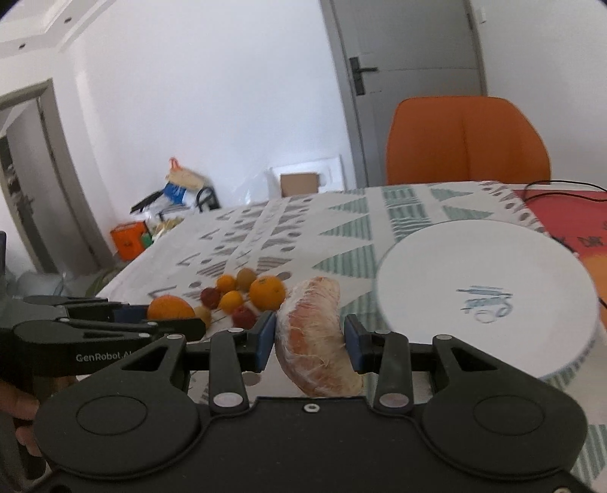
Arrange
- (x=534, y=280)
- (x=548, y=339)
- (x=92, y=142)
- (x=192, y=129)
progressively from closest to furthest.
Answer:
(x=548, y=339), (x=534, y=280), (x=192, y=129), (x=92, y=142)

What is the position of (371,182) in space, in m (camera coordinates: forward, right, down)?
(1.706, 0.371, -0.427)

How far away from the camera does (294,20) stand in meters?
1.254

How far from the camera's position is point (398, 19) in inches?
44.84

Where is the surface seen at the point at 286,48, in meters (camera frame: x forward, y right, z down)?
(1.361, -0.155, -1.202)

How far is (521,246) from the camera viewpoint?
23.5cm

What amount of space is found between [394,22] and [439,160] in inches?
46.03

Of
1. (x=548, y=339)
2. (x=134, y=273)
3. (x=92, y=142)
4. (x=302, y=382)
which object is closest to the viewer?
(x=302, y=382)

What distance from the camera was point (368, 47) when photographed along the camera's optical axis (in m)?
1.274

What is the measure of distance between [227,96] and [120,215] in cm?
162.1

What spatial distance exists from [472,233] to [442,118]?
536 millimetres

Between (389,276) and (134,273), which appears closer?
(389,276)

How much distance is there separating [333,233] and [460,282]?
0.628ft

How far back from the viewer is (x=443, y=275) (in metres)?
0.260

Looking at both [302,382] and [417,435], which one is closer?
[417,435]

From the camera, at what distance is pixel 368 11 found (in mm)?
1149

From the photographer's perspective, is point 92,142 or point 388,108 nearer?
point 388,108

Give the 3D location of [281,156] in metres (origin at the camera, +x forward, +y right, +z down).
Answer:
(1.738, -0.197, -0.608)

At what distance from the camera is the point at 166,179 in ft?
6.487

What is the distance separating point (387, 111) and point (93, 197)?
103.74 inches

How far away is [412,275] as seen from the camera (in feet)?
0.833

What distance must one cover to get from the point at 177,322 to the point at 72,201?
9.761 feet

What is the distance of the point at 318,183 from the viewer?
5.777 feet
